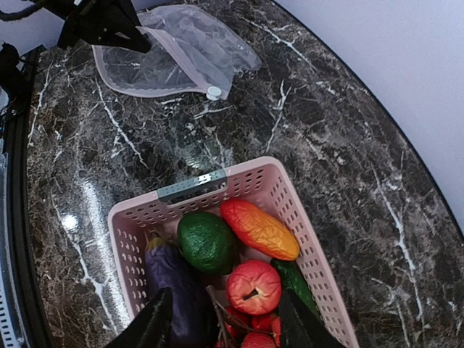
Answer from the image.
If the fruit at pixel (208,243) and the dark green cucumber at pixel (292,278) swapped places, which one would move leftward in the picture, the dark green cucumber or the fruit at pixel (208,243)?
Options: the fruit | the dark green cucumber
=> the dark green cucumber
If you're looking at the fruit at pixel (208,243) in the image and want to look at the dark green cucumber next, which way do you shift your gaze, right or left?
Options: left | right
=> right
